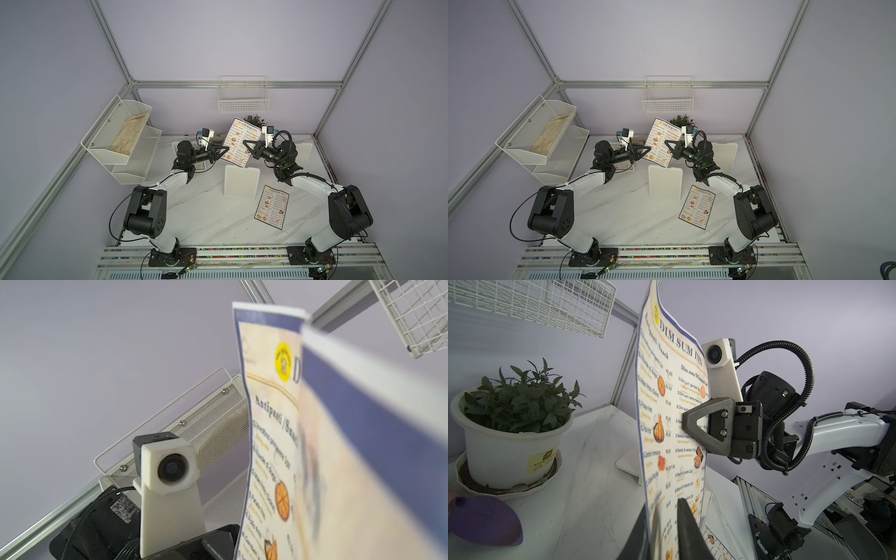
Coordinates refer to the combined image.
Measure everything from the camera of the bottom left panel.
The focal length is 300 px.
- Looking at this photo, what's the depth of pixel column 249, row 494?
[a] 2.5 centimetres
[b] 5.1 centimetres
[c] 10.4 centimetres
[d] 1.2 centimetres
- [c] 10.4 centimetres
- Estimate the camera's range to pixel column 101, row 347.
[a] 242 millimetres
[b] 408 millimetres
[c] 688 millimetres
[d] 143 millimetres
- [c] 688 millimetres
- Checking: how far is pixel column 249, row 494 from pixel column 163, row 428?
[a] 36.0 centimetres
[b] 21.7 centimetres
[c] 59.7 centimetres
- [c] 59.7 centimetres
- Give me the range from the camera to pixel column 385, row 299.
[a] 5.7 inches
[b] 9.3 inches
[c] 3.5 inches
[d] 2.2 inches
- [b] 9.3 inches
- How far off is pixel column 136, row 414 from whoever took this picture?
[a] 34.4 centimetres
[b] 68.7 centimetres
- [b] 68.7 centimetres
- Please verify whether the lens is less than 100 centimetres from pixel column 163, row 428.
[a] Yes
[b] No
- [a] Yes
